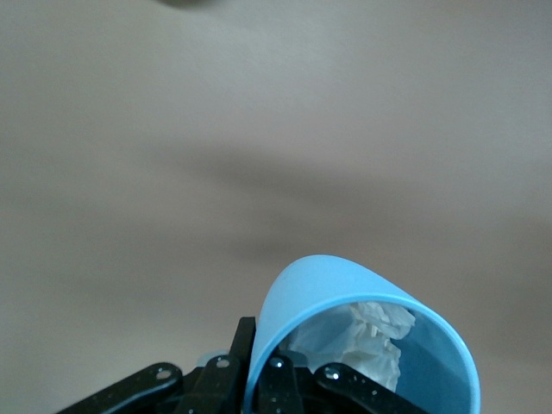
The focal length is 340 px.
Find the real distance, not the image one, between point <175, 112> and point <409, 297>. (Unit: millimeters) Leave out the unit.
350
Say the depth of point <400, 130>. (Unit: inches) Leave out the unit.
15.9
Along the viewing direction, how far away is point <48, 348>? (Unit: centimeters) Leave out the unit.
48.9
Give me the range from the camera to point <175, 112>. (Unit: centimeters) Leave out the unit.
39.0
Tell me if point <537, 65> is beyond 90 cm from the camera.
no
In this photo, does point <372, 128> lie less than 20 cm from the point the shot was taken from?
no
